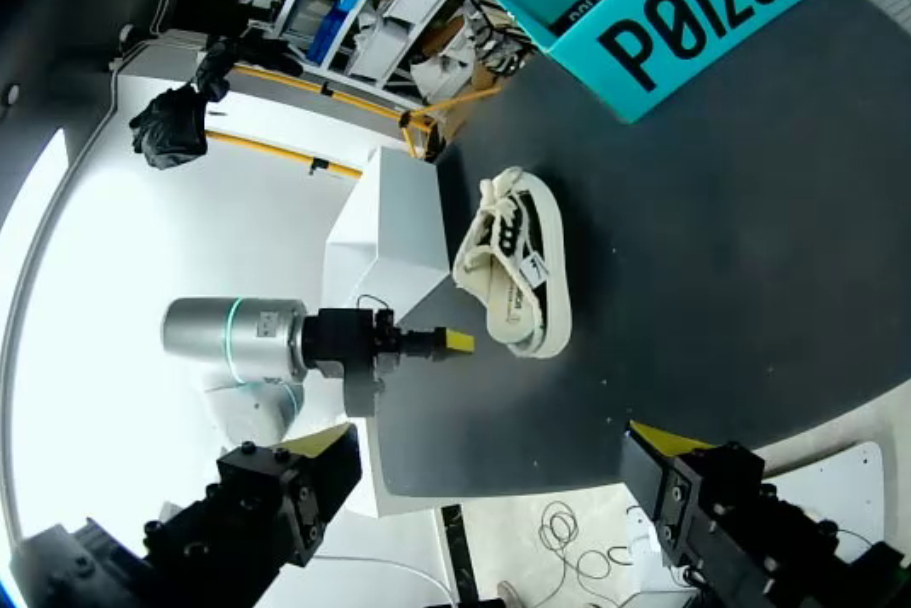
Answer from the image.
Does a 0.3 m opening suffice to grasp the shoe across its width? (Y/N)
Y
